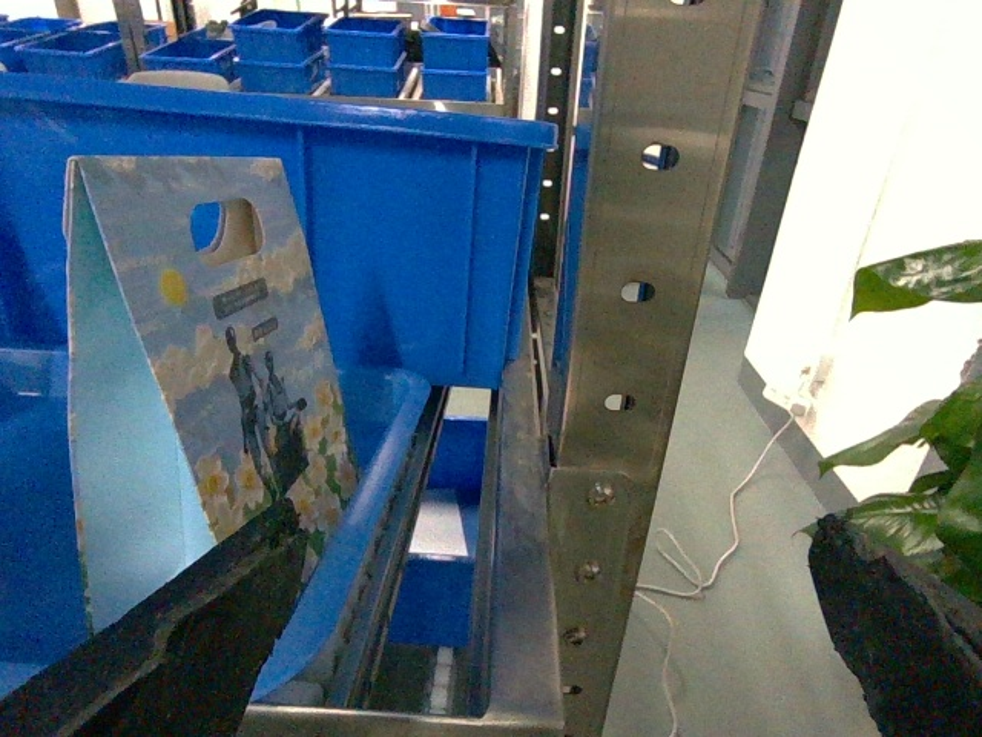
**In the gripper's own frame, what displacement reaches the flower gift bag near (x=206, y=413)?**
left 10.1 cm, then down 3.3 cm, then forward 7.9 cm

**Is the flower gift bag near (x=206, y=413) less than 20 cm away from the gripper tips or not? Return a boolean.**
true

